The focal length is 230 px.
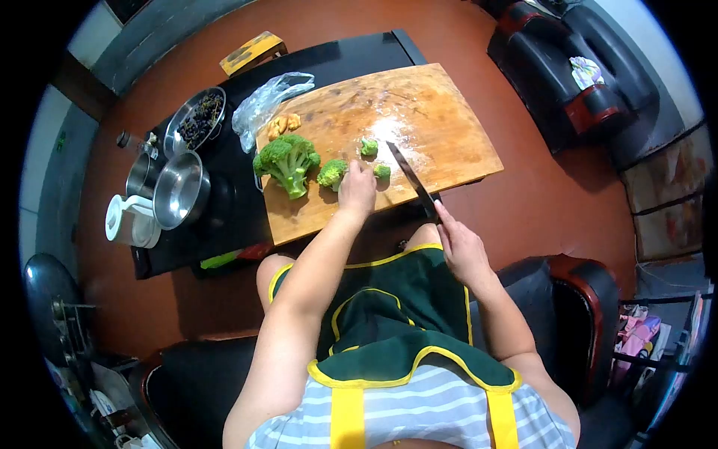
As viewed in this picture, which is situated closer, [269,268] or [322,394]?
[322,394]

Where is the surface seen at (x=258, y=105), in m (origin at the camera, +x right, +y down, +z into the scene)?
(-0.295, -0.318, 0.496)

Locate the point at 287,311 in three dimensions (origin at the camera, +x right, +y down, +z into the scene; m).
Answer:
(-0.108, 0.113, 0.276)

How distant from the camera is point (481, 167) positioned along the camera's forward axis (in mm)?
490

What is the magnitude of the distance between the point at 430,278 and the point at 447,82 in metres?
0.537

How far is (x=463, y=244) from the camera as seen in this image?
0.323 metres

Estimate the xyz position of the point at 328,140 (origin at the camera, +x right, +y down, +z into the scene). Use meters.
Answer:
(-0.099, -0.204, 0.517)

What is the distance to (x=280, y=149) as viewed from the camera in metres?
0.383

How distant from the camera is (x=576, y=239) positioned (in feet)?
3.348

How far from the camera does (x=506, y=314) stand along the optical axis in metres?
0.297

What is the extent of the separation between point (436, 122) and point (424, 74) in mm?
178

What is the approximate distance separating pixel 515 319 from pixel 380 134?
1.549 ft

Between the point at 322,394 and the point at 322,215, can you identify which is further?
the point at 322,215

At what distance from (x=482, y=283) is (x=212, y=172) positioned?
0.737 metres

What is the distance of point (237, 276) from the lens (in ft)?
3.157

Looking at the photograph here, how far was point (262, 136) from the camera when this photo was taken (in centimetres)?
52.5

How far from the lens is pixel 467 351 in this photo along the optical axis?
0.239m

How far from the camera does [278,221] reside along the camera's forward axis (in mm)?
490

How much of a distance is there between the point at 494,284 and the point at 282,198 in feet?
1.516

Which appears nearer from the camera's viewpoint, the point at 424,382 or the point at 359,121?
the point at 424,382

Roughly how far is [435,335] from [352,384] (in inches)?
4.72
